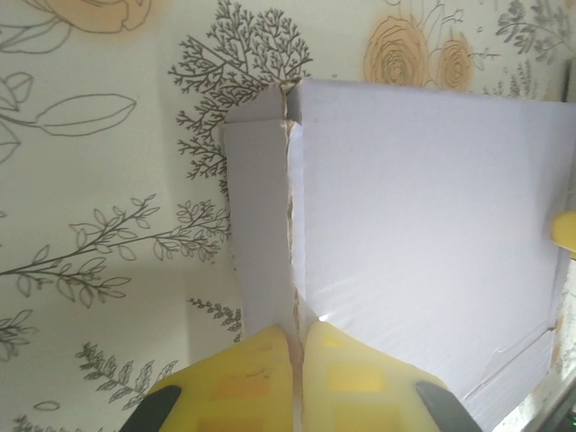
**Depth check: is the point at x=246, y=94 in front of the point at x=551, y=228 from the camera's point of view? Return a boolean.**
True

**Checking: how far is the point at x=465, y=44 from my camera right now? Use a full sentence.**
Looking through the camera, the point at x=465, y=44 is about 16.2 centimetres away.

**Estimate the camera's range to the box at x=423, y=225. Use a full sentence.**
In camera coordinates, the box at x=423, y=225 has a depth of 11.7 centimetres.

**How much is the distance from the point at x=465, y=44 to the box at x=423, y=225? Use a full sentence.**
The segment joining the point at x=465, y=44 and the box at x=423, y=225 has a length of 10.2 centimetres.

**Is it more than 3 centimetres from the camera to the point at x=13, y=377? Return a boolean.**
True

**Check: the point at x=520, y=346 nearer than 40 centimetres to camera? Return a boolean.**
True

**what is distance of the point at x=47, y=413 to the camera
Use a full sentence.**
The depth of the point at x=47, y=413 is 8.4 centimetres.

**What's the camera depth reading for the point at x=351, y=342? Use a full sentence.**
The camera sees the point at x=351, y=342 at a depth of 8.0 centimetres.

